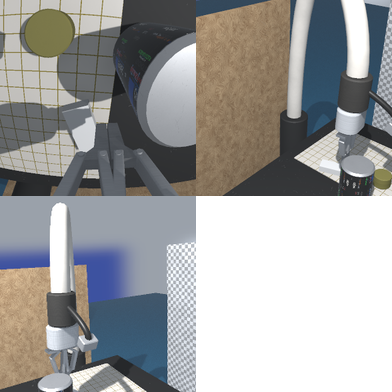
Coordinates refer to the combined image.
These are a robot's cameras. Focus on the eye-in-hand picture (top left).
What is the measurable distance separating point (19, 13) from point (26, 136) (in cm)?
16.4

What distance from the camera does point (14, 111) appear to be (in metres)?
0.207

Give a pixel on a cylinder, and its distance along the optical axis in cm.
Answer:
(49,33), 13.9 cm

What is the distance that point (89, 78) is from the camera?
7.53 inches

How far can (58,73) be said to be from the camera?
7.38 inches

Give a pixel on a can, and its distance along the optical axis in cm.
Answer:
(178, 81), 7.7 cm

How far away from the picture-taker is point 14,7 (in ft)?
0.492

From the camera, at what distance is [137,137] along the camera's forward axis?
0.235 meters

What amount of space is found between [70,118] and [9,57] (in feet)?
0.333

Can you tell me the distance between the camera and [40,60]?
0.588ft

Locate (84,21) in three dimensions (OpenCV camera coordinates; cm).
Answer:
(-1.4, -7.8, 16.3)

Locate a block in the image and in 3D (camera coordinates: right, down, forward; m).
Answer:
(81, 123), at (-0.020, 0.031, 0.200)

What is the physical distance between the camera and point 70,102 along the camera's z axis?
204 millimetres

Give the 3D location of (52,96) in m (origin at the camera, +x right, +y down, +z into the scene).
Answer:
(-0.055, -0.002, 0.199)

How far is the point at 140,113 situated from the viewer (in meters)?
0.087
